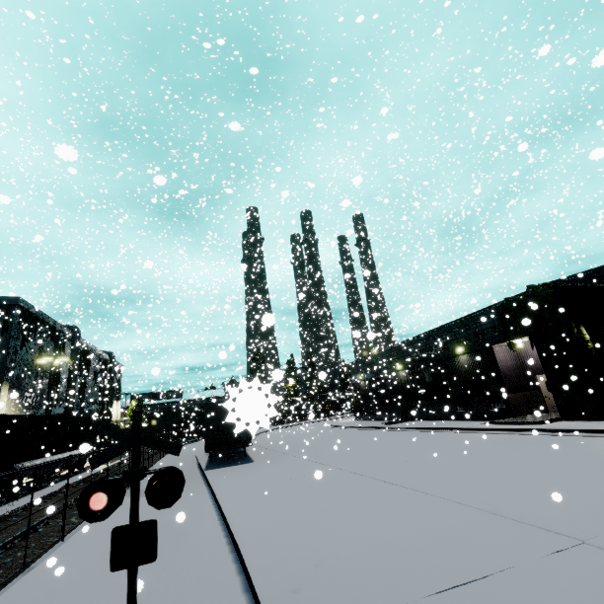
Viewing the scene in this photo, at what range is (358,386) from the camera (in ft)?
142

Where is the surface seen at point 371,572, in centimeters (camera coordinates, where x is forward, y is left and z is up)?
(489, -109, -424)

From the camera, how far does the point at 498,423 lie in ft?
67.2

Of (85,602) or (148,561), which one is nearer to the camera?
(148,561)

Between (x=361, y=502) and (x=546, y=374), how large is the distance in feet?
57.5

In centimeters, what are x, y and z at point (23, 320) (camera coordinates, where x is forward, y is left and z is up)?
(3117, 2786, -189)

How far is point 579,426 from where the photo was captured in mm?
15838

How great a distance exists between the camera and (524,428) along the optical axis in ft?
57.6

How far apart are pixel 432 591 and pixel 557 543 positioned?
251cm

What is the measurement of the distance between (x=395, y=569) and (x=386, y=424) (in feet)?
92.3

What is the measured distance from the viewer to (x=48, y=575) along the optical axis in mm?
6641

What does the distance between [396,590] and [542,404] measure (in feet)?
76.5

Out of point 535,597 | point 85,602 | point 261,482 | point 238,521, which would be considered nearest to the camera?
point 535,597

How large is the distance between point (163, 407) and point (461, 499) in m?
71.8

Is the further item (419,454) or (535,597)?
(419,454)

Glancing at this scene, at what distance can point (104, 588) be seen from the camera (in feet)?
19.5

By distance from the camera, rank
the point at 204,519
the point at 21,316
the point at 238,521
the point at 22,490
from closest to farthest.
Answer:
the point at 238,521 < the point at 204,519 < the point at 22,490 < the point at 21,316

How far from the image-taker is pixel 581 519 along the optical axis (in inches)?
253

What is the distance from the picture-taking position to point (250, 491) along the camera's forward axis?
36.4ft

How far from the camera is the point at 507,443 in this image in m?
15.3

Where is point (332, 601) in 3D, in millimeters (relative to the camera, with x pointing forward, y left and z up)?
(4285, -413, -4126)

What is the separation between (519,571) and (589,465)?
27.6ft

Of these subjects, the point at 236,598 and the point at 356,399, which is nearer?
the point at 236,598
